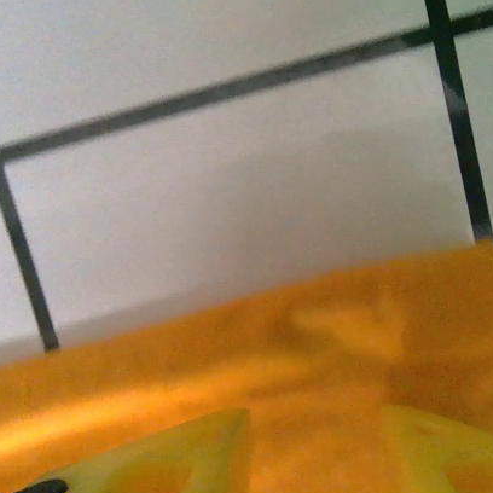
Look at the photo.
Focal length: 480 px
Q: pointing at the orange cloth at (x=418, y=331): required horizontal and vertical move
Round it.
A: Right: 0.02 m and up: 0.01 m
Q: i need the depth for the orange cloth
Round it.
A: 0.10 m
